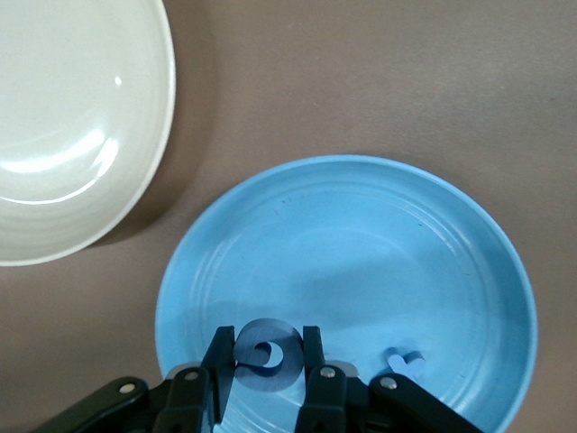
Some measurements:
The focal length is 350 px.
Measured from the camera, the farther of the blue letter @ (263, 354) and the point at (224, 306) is the point at (224, 306).
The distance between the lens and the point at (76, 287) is 21.7 centimeters.
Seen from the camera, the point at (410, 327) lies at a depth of 20.1 centimeters.
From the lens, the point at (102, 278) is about 21.4 centimeters away.
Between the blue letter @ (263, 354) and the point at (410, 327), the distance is 9.7 centimeters.
